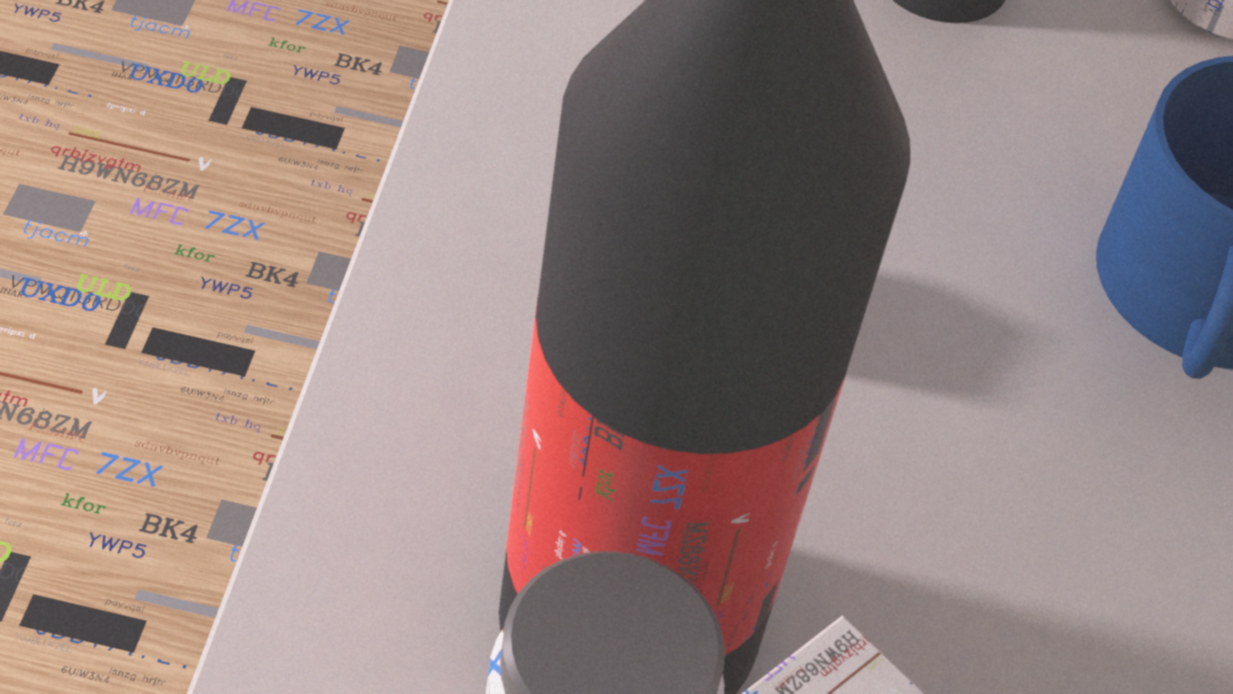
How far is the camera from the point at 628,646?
544mm

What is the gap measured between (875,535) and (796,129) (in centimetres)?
28.1

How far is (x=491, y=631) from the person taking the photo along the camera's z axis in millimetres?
699

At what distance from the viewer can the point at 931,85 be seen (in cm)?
88.5

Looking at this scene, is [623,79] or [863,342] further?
[863,342]

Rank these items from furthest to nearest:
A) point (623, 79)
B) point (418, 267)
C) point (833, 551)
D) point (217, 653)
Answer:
1. point (418, 267)
2. point (833, 551)
3. point (217, 653)
4. point (623, 79)

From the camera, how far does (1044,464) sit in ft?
2.518

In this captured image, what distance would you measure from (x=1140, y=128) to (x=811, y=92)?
1.424 ft

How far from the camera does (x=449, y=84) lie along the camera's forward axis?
33.66 inches

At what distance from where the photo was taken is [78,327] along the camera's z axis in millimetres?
1529

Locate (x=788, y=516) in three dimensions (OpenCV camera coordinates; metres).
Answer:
(0.050, 0.049, 0.611)

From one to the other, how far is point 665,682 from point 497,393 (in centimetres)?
23.9

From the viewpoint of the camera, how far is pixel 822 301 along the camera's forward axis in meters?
0.522

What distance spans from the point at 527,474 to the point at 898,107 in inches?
6.45

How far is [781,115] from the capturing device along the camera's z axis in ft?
1.597

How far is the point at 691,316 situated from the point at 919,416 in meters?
0.275

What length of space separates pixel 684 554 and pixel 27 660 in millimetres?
869

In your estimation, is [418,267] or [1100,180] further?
[1100,180]

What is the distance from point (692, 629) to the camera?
549mm

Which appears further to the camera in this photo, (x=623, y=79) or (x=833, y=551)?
(x=833, y=551)

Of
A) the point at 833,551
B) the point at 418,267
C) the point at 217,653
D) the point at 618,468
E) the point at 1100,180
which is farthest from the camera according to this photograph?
the point at 1100,180

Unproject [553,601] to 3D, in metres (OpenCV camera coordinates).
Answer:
(-0.016, 0.066, 0.550)

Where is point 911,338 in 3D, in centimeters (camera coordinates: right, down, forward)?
(11.1, -0.3, 79.8)
